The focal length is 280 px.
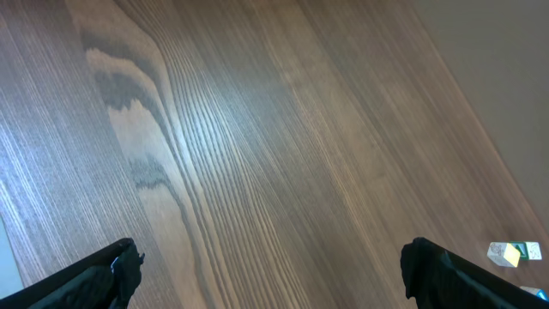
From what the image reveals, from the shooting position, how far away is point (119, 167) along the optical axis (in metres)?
0.37

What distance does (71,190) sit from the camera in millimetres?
348

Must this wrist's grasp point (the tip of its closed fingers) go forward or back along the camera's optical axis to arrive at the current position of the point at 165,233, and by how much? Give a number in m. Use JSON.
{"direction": "forward", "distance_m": 0.268}

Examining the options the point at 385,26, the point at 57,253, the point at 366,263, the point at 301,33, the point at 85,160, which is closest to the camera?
the point at 57,253

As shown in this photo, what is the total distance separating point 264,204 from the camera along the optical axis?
410mm

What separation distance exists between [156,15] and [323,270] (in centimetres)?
47.8

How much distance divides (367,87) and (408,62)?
0.13 meters

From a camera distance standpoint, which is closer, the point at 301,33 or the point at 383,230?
the point at 383,230

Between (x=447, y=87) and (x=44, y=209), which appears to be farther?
(x=447, y=87)

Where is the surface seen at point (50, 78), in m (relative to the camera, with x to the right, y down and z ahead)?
(-0.311, -0.106, 0.379)

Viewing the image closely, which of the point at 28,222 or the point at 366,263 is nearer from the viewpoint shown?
the point at 28,222

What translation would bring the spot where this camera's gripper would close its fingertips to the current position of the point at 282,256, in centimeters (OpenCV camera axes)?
(1.1, 11.0, 30.0)

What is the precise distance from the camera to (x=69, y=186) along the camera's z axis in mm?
349

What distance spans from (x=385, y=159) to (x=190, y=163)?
33.2 cm

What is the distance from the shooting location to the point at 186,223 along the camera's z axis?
37.4cm

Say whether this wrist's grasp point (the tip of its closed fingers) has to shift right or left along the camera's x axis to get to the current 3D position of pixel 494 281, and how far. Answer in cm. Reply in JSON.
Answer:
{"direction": "right", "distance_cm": 5.2}

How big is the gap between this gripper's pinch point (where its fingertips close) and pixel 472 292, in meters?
0.06

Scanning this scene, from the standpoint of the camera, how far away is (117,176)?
36.7 cm

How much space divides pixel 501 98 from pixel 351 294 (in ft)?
1.56

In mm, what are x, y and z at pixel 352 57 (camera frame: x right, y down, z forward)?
(148, -191, 540)

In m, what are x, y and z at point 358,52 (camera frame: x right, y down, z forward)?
(0.164, -0.202, 0.548)

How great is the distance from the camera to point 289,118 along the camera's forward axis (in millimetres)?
462

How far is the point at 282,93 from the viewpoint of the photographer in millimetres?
472

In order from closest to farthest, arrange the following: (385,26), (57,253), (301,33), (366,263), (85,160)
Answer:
(57,253)
(85,160)
(366,263)
(301,33)
(385,26)

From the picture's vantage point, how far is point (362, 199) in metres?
0.46

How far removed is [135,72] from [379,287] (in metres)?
0.49

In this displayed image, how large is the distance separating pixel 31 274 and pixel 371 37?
660mm
